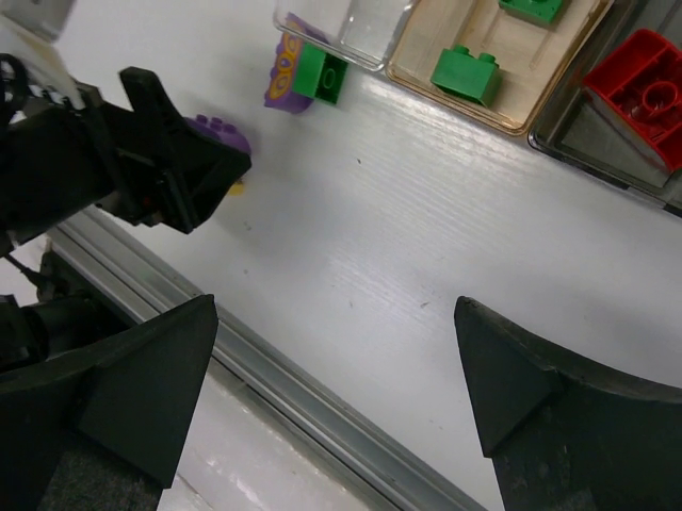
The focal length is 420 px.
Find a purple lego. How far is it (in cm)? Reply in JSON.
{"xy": [280, 98], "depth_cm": 28.8}
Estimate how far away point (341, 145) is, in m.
0.31
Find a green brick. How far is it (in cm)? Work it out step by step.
Position in the image: (465, 77)
Edges: (460, 96), (474, 57)
Span in the image = √((474 - 460)² + (96 - 57)²) = 41 px
Real span ≈ 2.2 cm
Distance from the camera = focal length × real span / span in the image = 420 × 2.2 / 41 = 22.5 cm
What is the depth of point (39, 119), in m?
0.21
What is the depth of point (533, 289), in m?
0.26
